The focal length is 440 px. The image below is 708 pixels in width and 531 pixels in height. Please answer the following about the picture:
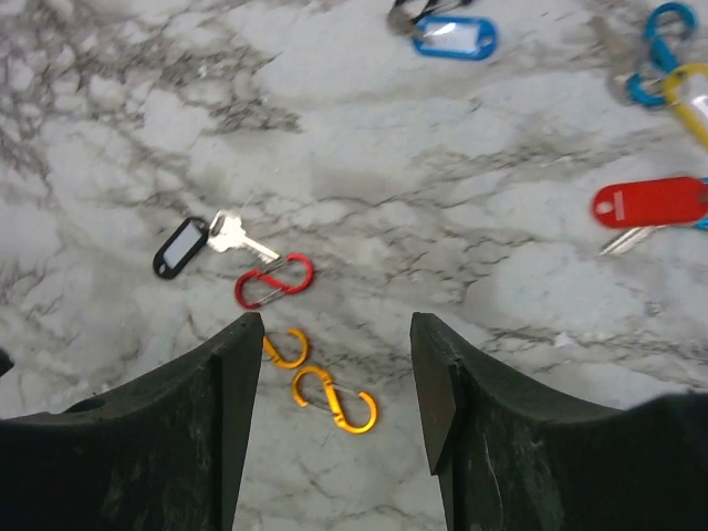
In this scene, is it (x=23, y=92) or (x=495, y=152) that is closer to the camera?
(x=495, y=152)

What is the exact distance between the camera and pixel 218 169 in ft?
0.920

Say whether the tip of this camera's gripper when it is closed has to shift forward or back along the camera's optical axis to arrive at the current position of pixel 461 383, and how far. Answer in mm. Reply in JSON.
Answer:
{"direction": "back", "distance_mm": 62}

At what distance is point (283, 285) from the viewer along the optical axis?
0.252m

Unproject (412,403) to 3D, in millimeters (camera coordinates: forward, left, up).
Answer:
(227, -29, -71)

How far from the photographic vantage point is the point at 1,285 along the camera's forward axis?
322 millimetres

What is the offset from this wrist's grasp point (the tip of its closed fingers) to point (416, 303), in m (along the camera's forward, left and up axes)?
(0.084, -0.039, -0.001)

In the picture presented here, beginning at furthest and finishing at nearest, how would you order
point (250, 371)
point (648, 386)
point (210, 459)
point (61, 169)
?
point (61, 169) → point (648, 386) → point (250, 371) → point (210, 459)

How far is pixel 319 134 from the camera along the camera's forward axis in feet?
0.864

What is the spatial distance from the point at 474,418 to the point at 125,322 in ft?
0.889

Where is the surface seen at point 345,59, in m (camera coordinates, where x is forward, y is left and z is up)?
(0.265, 0.006, 0.128)

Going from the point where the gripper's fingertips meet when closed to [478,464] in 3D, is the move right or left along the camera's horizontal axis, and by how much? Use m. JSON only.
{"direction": "right", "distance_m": 0.028}

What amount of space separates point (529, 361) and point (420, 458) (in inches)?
2.90

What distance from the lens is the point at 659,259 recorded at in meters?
0.203

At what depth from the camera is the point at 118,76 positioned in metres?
0.317

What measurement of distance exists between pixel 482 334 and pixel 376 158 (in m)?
0.114

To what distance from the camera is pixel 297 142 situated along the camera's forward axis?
0.267 m

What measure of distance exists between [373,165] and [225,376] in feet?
0.576

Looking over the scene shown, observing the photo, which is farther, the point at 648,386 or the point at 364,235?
the point at 364,235

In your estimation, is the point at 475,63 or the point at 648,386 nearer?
the point at 648,386

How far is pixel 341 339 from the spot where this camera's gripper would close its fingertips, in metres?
0.095

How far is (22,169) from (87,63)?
0.315 ft

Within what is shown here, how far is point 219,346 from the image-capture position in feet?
0.357

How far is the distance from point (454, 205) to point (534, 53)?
93mm

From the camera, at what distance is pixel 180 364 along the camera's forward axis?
9.7 centimetres

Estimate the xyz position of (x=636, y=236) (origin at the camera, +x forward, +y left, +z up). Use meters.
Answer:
(0.207, -0.135, 0.015)

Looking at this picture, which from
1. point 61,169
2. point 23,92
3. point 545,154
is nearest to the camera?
point 545,154
